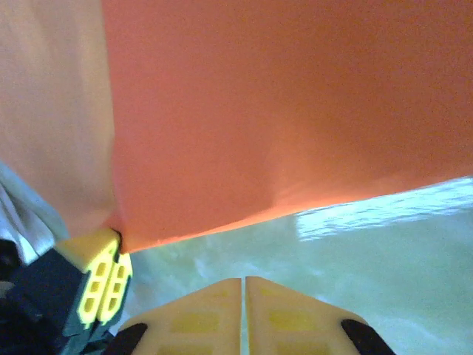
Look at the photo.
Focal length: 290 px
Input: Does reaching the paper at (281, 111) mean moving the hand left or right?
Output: Right
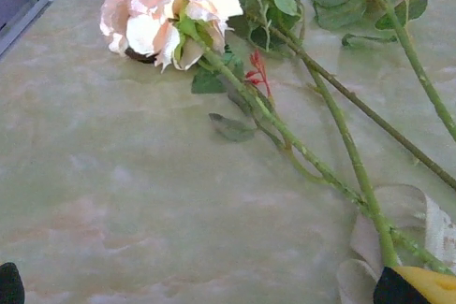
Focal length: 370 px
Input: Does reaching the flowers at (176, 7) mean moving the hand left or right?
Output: Left
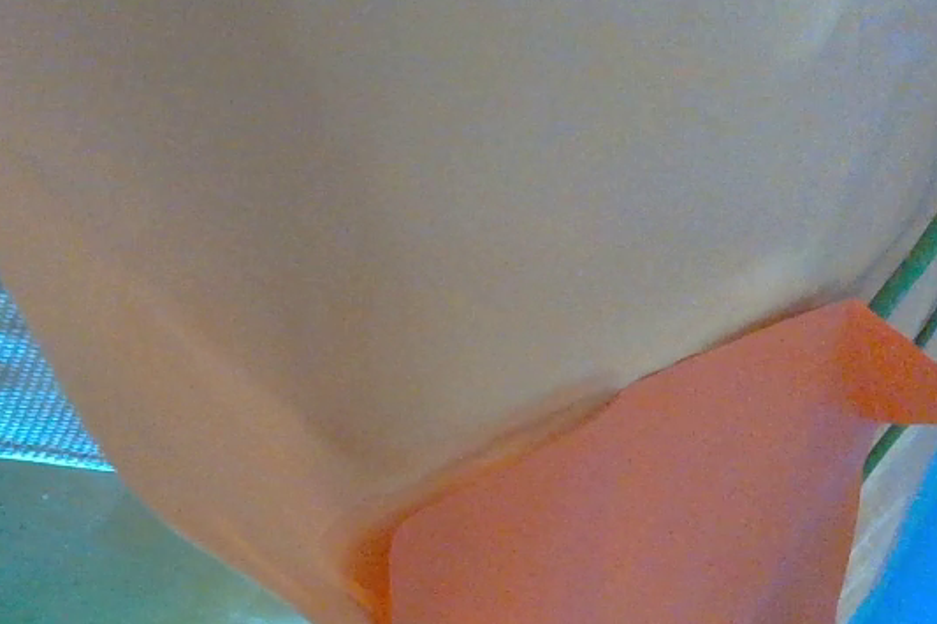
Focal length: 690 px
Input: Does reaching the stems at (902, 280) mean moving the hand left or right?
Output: Right
